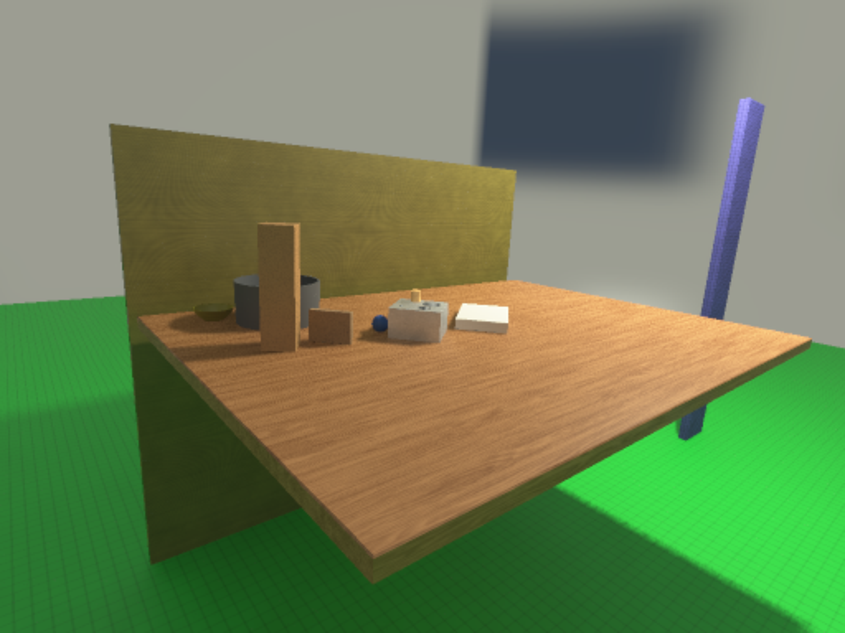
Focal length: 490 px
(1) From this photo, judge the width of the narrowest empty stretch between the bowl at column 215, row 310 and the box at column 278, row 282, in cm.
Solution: 19.2 centimeters
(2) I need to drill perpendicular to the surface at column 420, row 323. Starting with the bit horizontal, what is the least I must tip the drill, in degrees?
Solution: 0°
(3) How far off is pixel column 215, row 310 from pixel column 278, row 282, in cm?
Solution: 36.6 centimeters
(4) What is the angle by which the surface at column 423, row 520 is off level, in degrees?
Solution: 1°
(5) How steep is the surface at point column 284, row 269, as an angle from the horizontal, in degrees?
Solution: 90°
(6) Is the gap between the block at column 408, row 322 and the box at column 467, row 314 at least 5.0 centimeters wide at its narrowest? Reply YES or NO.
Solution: NO
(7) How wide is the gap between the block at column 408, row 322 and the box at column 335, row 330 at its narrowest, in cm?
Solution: 8.7 centimeters
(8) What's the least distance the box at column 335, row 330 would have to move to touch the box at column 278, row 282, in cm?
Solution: 1.7 centimeters
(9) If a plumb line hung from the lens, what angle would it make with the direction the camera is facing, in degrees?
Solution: 77°
